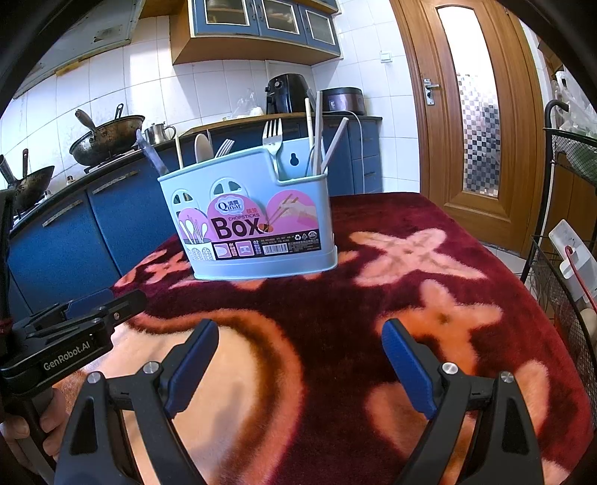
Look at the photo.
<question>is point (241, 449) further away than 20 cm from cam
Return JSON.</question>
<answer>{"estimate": false}</answer>
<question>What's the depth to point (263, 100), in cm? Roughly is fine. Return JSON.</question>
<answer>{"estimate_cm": 102}</answer>
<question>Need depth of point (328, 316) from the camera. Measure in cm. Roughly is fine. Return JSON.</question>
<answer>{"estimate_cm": 18}</answer>
